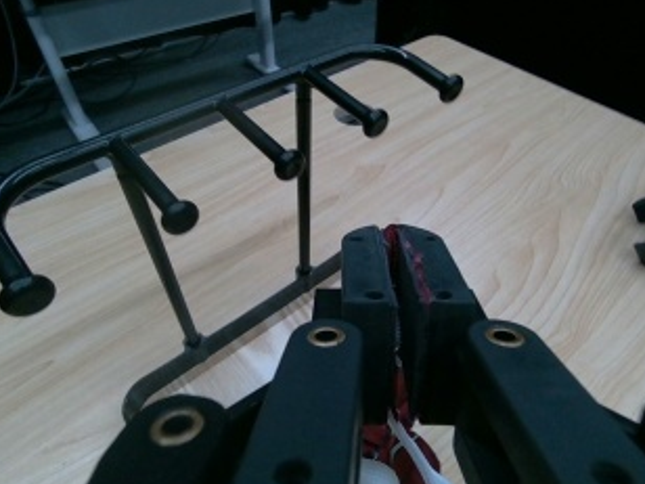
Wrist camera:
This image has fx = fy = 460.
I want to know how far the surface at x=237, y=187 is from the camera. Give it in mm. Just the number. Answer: 438
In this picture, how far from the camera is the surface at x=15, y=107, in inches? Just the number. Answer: 65.7
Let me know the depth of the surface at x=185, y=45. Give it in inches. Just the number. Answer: 79.5
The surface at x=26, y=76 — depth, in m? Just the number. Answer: 1.671
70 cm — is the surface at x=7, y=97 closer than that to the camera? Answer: Nope.
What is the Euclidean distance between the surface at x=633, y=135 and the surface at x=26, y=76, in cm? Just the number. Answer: 190.1
